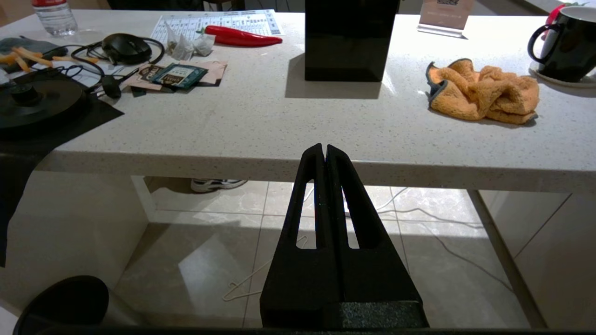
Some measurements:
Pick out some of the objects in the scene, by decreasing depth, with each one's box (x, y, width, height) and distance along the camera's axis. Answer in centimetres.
black trash bin: [13, 275, 131, 60], 86.7 cm
red chili pepper: [204, 26, 79, 21], 63.5 cm
crumpled clear plastic: [192, 34, 24, 22], 60.0 cm
crumpled clear plastic: [165, 22, 30, 38], 58.3 cm
black computer mouse: [102, 33, 50, 32], 57.0 cm
green packet: [151, 63, 57, 26], 50.2 cm
black mug: [528, 6, 68, 76], 48.4 cm
black box: [305, 0, 95, 81], 46.9 cm
orange cloth: [427, 59, 112, 65], 45.7 cm
black round disc: [0, 80, 85, 54], 43.8 cm

